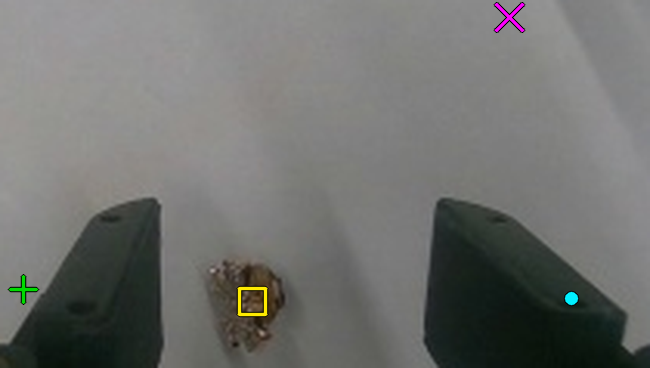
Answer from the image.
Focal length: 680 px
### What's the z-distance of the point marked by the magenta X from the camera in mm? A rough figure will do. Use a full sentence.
The point marked by the magenta X has a depth from the camera of 140 mm.

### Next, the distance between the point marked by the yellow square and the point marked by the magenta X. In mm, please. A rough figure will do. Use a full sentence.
In the real scene, the point marked by the yellow square and the point marked by the magenta X are separated by 75 mm, point to point.

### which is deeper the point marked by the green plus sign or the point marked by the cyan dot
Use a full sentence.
Of the point marked by the green plus sign and the point marked by the cyan dot, the one with the larger depth is the point marked by the green plus sign.

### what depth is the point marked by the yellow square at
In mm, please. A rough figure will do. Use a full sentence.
The point marked by the yellow square lies at roughly 123 mm from the camera.

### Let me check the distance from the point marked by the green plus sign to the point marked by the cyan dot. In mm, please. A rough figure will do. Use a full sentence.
The vector from the point marked by the green plus sign to the point marked by the cyan dot has a length of 91 mm.

